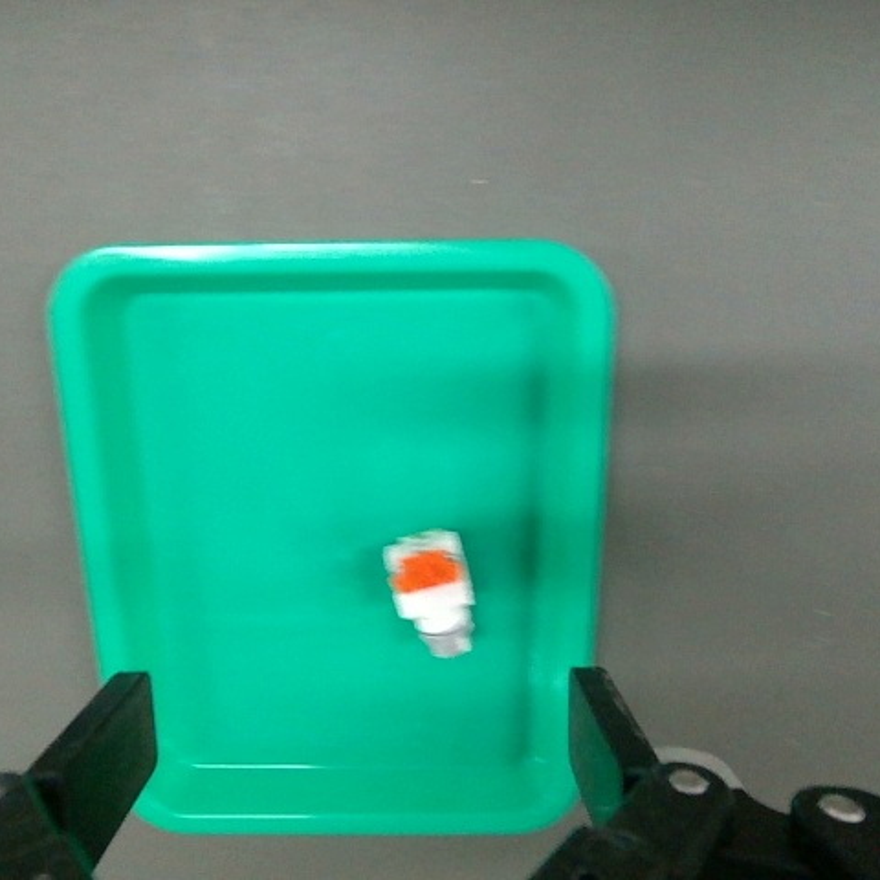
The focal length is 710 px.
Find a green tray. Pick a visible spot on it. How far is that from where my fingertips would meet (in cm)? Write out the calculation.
Where the fingertips would meet: at (364, 716), depth ≈ 16.4 cm
Green tray: at (283, 407), depth ≈ 36.9 cm
Ahead = object depth − fingertip depth = 36.9 − 16.4 = 20.5 cm
Right of the fingertips ≈ -5.5 cm
Down from the fingertips ≈ -8.3 cm
Straight-line distance = √(ahead² + right² + down²) = √(20.5² + (-5.5)² + (-8.3)²) = 22.8 cm
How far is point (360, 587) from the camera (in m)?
0.397
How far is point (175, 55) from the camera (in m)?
0.325
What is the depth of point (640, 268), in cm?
35.0
